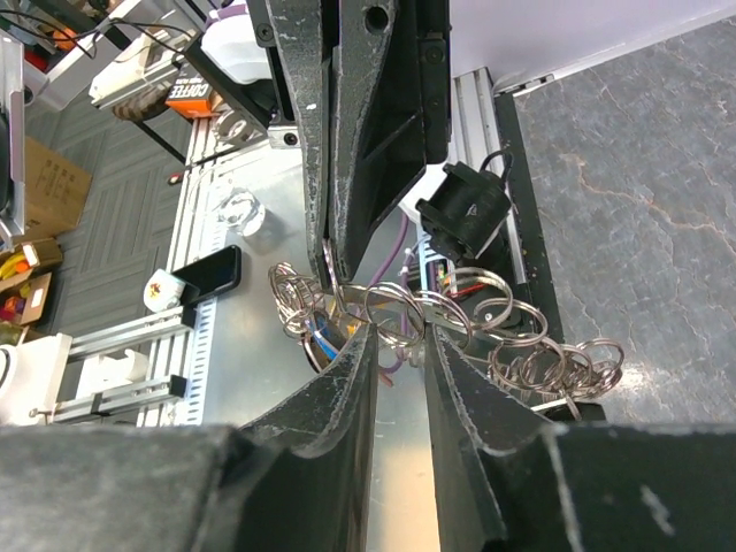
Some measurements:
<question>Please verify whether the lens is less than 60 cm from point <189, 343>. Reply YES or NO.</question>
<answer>NO</answer>
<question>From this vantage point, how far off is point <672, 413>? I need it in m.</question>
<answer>0.438 m</answer>
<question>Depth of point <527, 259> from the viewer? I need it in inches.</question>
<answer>22.7 in</answer>
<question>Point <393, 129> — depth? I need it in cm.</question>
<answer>18.1 cm</answer>
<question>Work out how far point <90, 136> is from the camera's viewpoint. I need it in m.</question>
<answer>3.117 m</answer>
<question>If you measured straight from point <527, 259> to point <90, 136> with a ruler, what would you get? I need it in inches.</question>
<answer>128.1 in</answer>
